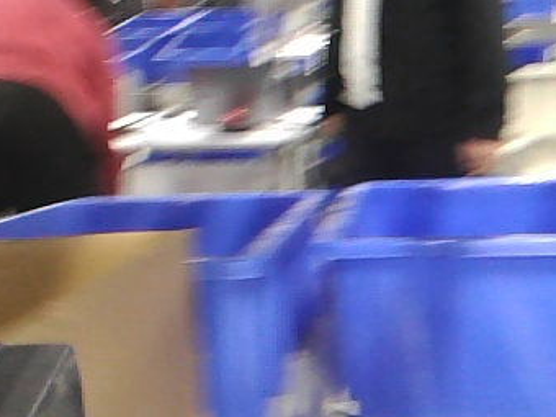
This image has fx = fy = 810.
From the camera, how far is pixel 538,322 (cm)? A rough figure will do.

68 centimetres.

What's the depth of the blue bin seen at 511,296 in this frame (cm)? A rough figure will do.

68 centimetres.

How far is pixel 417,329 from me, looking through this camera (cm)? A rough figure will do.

71 centimetres.

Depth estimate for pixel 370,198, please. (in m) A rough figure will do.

0.99 metres.

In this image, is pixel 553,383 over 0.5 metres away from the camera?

Yep.

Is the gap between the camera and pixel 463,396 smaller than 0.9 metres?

Yep.

